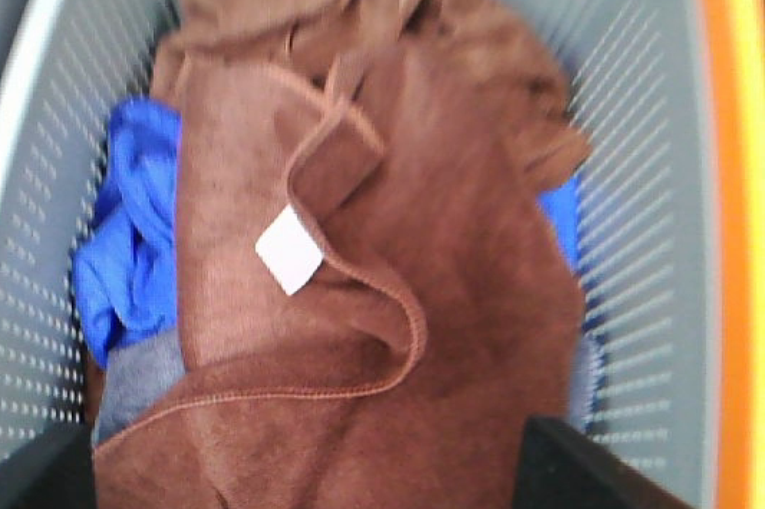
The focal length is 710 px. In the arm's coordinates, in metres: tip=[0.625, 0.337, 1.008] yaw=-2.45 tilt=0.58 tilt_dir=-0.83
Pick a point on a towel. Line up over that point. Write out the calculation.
Towel: pixel (335, 402)
Going straight down, the gripper lands at: (305, 454)
Gap right in the image ≈ 0.012 m
Gap up in the image ≈ 0.021 m
Image right, in the arm's axes = (cos(yaw), sin(yaw)) = (cos(-2.45), sin(-2.45)) = (-0.770, -0.638)
Image up, in the arm's axes = (-sin(yaw), cos(yaw)) = (0.638, -0.770)
Move = gap right · image right + gap up · image up = 0.012 · (-0.770, -0.638) + 0.021 · (0.638, -0.770) = (0.004, -0.024) m
Target = tip + move = (0.625, 0.337) + (0.004, -0.024) = (0.629, 0.313) m
Length of the move = √(0.004² + (-0.024)²) = 0.024 m
Lined up to begin with (within 0.02 m)? 0.024 ≥ 0.02, so no
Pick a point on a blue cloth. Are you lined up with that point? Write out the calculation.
Blue cloth: pixel (134, 247)
Going straight down, the gripper lands at: (305, 454)
Gap right in the image ≈ -0.086 m
Gap up in the image ≈ 0.100 m
Image right, in the arm's axes = (cos(yaw), sin(yaw)) = (cos(-2.45), sin(-2.45)) = (-0.770, -0.638)
Image up, in the arm's axes = (-sin(yaw), cos(yaw)) = (0.638, -0.770)
Move = gap right · image right + gap up · image up = -0.086 · (-0.770, -0.638) + 0.100 · (0.638, -0.770) = (0.130, -0.022) m
Target = tip + move = (0.625, 0.337) + (0.130, -0.022) = (0.755, 0.315) m
Length of the move = √(0.130² + (-0.022)²) = 0.132 m
Lined up (within 0.02 m)? 0.132 ≥ 0.02, so no
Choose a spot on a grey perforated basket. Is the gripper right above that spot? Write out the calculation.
Grey perforated basket: pixel (19, 260)
Going straight down, the gripper lands at: (305, 454)
Gap right in the image ≈ -0.116 m
Gap up in the image ≈ 0.076 m
Image right, in the arm's axes = (cos(yaw), sin(yaw)) = (cos(-2.45), sin(-2.45)) = (-0.770, -0.638)
Image up, in the arm's axes = (-sin(yaw), cos(yaw)) = (0.638, -0.770)
Move = gap right · image right + gap up · image up = -0.116 · (-0.770, -0.638) + 0.076 · (0.638, -0.770) = (0.138, 0.015) m
Target = tip + move = (0.625, 0.337) + (0.138, 0.015) = (0.763, 0.352) m
Length of the move = √(0.138² + 0.015²) = 0.139 m
Lined up (within 0.02 m)? 0.139 ≥ 0.02, so no
